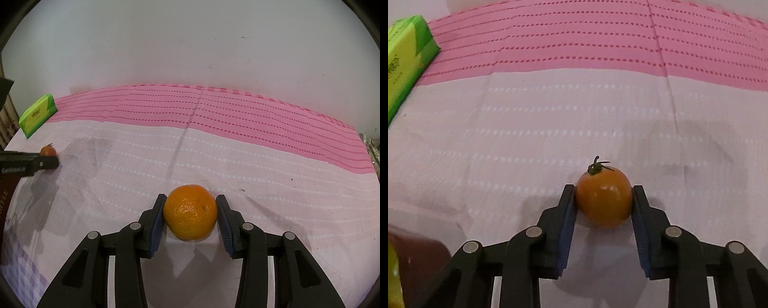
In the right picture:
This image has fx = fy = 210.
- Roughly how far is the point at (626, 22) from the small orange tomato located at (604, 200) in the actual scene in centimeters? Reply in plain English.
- Roughly 18.3 centimeters in a straight line.
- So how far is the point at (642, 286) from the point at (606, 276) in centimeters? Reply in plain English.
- Somewhere around 2.3 centimeters.
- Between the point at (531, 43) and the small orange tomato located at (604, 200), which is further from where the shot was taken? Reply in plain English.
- I think the point at (531, 43).
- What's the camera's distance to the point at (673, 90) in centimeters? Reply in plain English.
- Roughly 15.0 centimeters.
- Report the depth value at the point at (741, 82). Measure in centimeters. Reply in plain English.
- 14.9 centimeters from the camera.
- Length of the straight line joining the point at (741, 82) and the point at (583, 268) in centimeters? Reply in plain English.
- They're about 20.3 centimeters apart.
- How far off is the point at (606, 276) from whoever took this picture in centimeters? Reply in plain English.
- That's 10.9 centimeters.
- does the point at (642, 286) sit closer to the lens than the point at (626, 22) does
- Yes
